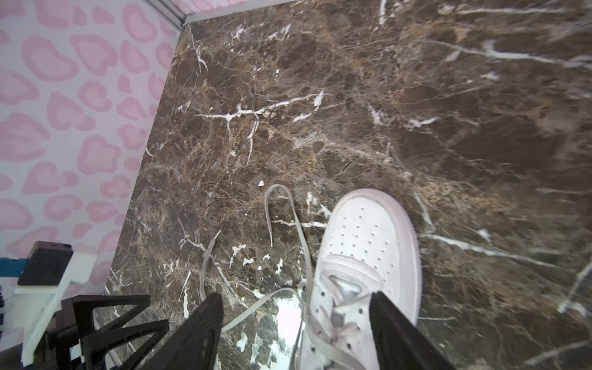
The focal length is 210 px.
camera to the spot at (503, 232) distance pls
I need it in cm.
=> 18.4 cm
Depth estimate for the spot at (263, 84), please. I need it in cm.
=> 35.0 cm
need distance the spot at (209, 177) to the spot at (185, 85)
I need it in cm.
=> 23.1 cm
In this picture, how far from the camera is the spot at (497, 158) (cm)?
=> 19.3 cm
Tell me the distance from the viewpoint to the spot at (185, 85). I need it in cm.
=> 46.3 cm
What distance separates the spot at (497, 158) from the spot at (263, 84) (cm)?
=> 31.9 cm
Range to the spot at (209, 177) (cm)?
=> 37.8 cm
